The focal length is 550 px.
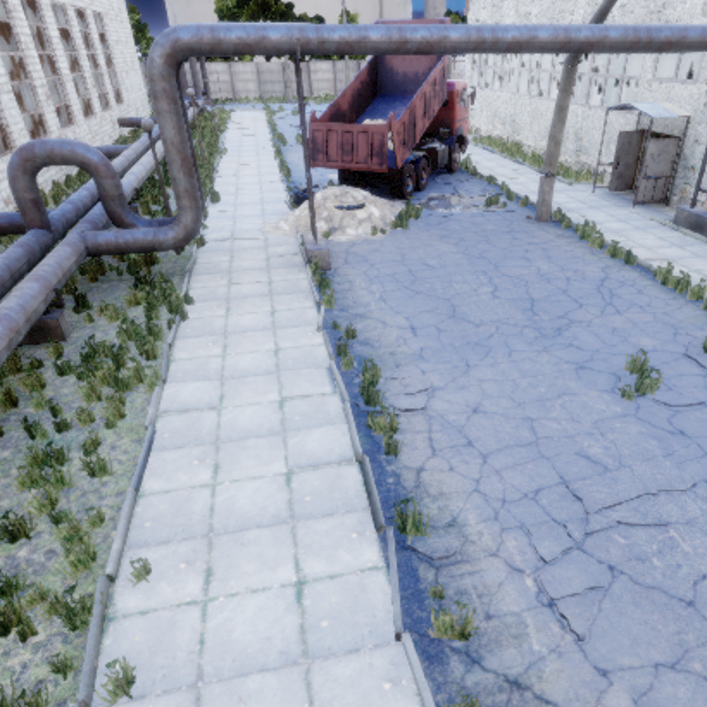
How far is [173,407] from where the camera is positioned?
944cm

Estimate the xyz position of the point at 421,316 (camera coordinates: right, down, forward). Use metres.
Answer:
(1.56, -0.77, 12.45)

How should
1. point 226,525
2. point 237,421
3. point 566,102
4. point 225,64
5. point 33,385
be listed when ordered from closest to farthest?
point 226,525 < point 237,421 < point 33,385 < point 566,102 < point 225,64

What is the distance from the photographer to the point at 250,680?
16.3ft

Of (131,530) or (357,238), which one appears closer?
(131,530)

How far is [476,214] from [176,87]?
422 inches

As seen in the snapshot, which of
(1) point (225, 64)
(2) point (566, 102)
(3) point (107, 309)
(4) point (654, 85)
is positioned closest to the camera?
(3) point (107, 309)

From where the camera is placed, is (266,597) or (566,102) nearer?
(266,597)

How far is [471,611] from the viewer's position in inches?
214

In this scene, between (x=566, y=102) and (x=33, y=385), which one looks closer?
(x=33, y=385)

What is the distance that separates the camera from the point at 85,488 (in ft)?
25.5

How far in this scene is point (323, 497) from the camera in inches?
285

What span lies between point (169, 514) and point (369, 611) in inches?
120

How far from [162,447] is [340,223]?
465 inches

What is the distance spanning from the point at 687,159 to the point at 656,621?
1930 centimetres

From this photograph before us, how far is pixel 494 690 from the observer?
464 cm

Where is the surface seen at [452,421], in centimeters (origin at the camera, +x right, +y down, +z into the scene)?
(160, 111, 865)

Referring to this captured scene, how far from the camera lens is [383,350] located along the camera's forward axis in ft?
36.2

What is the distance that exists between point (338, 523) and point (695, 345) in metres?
8.15

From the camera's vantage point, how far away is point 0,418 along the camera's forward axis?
9572 mm

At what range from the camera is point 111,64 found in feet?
139

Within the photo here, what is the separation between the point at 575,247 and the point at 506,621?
13.6m

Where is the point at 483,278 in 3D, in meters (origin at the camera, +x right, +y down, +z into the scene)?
(3.43, -1.88, 14.44)
